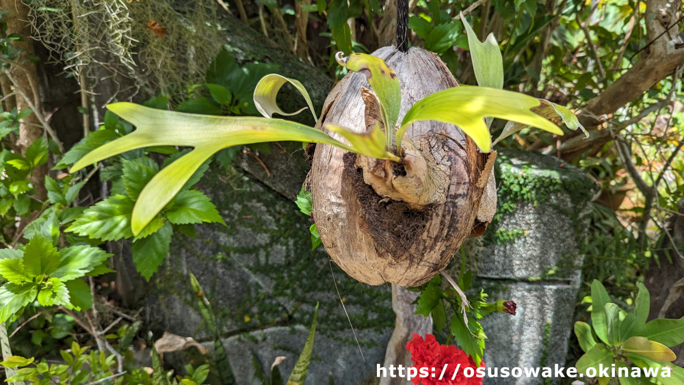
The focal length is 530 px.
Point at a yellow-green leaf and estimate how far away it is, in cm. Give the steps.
Location: (196, 138)
Opposite edges: (70, 171), (388, 157)
Size in the image = sqrt((388 - 70)**2 + (171 - 157)**2) = 318 px
Physical size ~ 27.1 cm
Distance from the camera = focal length * physical size / size in the image = 530 * 27.1 / 318 = 45.2 cm
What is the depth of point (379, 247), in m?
0.604
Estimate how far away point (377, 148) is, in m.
0.448
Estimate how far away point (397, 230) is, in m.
0.596
